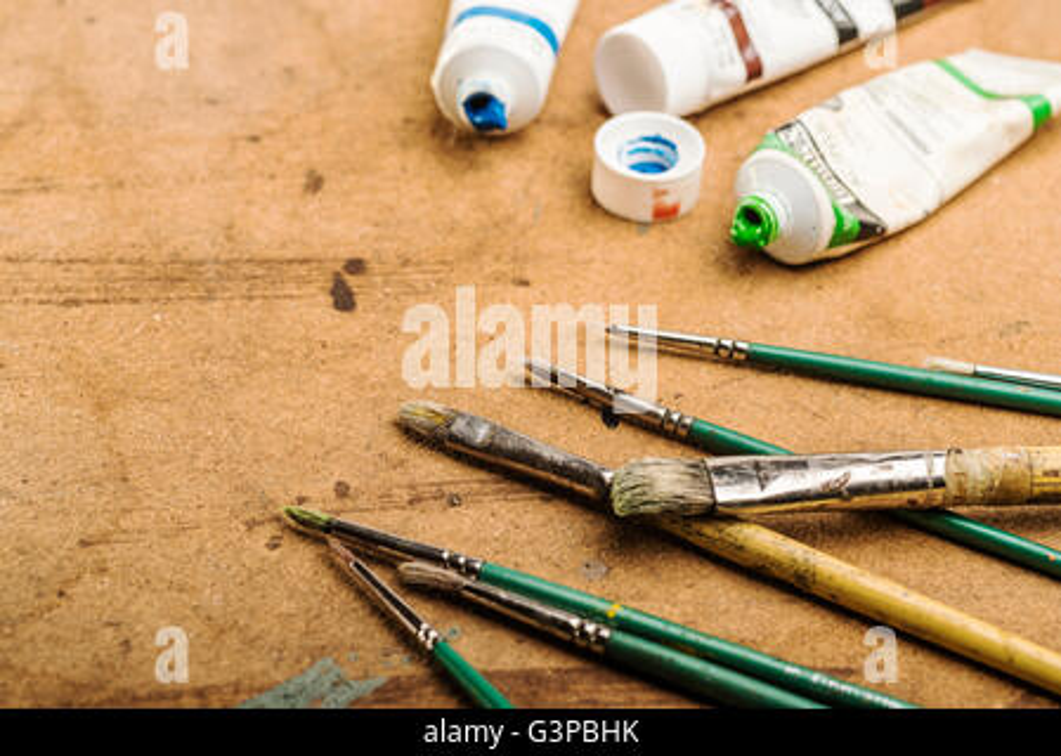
Judging by depth only, is the white plastic cap @ (648,166) nearer to the viewer than the metal ferrule @ (828,483)? Return a boolean.
false

Distance of the metal ferrule @ (828,483) relative to the fine tip brush @ (601,610)?
47 mm

Could you estimate how far the spot at (849,22) is from the camera?
387 mm

Which object has the greater depth, the fine tip brush @ (601,610) or the spot at (627,329)?
the spot at (627,329)

Tell me the distance from the viewpoint to the spot at (346,511).
286 mm

Give me the depth of the spot at (944,433).
299 mm

